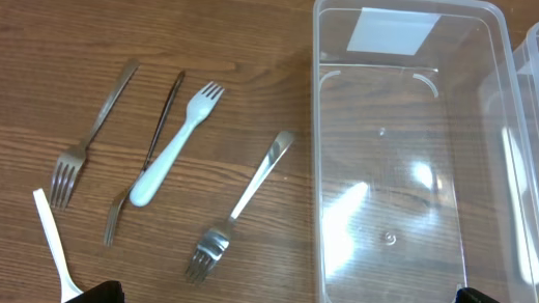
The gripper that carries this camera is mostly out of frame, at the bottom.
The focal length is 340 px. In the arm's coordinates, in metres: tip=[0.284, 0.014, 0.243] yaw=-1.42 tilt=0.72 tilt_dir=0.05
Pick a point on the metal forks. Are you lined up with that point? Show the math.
Metal forks: pixel (228, 225)
Spot straight below the gripper: (266, 278)
Error right in the picture ≈ -0.040 m
Error up in the picture ≈ 0.053 m
Picture right, in the arm's axes = (cos(yaw), sin(yaw)) = (cos(-1.42), sin(-1.42)) = (0.150, -0.989)
Picture up, in the arm's axes = (-sin(yaw), cos(yaw)) = (0.989, 0.150)
Move = error right × picture right + error up × picture up = -0.040 × (0.150, -0.989) + 0.053 × (0.989, 0.150) = (0.046, 0.048) m
Goal = tip + move = (0.284, 0.014) + (0.046, 0.048) = (0.330, 0.062) m
Length of the move = √(0.046² + 0.048²) = 0.066 m
Lined up (within 0.02 m)? 0.066 ≥ 0.02, so no
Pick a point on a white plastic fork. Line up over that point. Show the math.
White plastic fork: pixel (176, 142)
Spot straight below the gripper: (266, 278)
Error right in the picture ≈ -0.099 m
Error up in the picture ≈ 0.139 m
Picture right, in the arm's axes = (cos(yaw), sin(yaw)) = (cos(-1.42), sin(-1.42)) = (0.150, -0.989)
Picture up, in the arm's axes = (-sin(yaw), cos(yaw)) = (0.989, 0.150)
Move = error right × picture right + error up × picture up = -0.099 × (0.150, -0.989) + 0.139 × (0.989, 0.150) = (0.123, 0.119) m
Goal = tip + move = (0.284, 0.014) + (0.123, 0.119) = (0.407, 0.133) m
Length of the move = √(0.123² + 0.119²) = 0.171 m
Lined up to begin with (within 0.02 m)? 0.171 ≥ 0.02, so no
